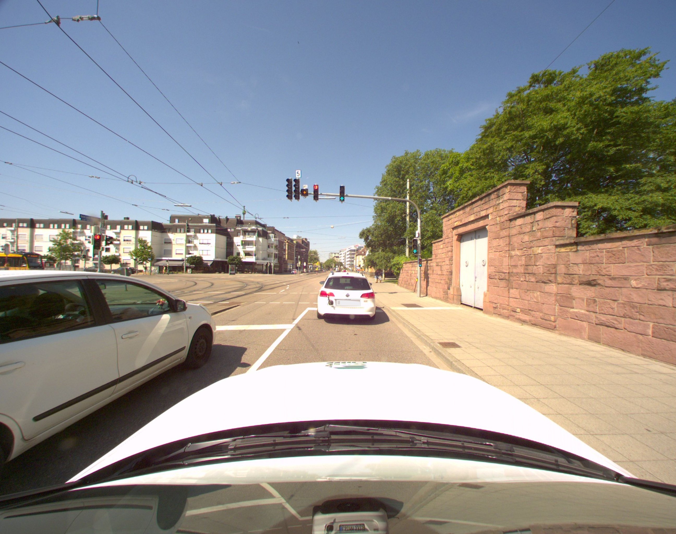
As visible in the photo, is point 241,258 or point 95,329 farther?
point 241,258

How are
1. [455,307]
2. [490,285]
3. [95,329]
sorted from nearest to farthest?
[95,329]
[490,285]
[455,307]

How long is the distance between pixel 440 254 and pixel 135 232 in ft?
241

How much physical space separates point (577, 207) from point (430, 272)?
6572 millimetres

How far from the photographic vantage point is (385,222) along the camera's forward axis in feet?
75.7

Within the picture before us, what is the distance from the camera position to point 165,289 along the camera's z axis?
347 centimetres

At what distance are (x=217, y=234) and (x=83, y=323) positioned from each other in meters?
70.6

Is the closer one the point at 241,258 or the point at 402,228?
the point at 402,228

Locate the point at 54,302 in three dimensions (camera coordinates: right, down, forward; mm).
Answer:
(-2709, 346, 2373)

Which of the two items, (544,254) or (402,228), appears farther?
(402,228)

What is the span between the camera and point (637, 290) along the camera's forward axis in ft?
13.2

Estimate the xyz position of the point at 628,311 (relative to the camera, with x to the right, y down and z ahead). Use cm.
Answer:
(469, 75, 414)

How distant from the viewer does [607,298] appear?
4.49m

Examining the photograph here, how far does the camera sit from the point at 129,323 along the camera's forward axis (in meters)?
2.70

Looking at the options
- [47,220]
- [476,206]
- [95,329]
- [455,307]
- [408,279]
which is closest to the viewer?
[95,329]

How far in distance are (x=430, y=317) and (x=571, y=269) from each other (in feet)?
11.4

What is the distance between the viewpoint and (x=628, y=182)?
1250 centimetres

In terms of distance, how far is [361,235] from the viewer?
89.6ft

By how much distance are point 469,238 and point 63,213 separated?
1891 inches

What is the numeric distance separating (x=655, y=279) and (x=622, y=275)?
45 cm

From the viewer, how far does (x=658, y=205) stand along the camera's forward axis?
9782mm

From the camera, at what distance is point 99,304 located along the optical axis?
250 cm

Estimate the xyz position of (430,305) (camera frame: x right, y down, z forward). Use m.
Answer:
(3.50, 1.59, 10.11)
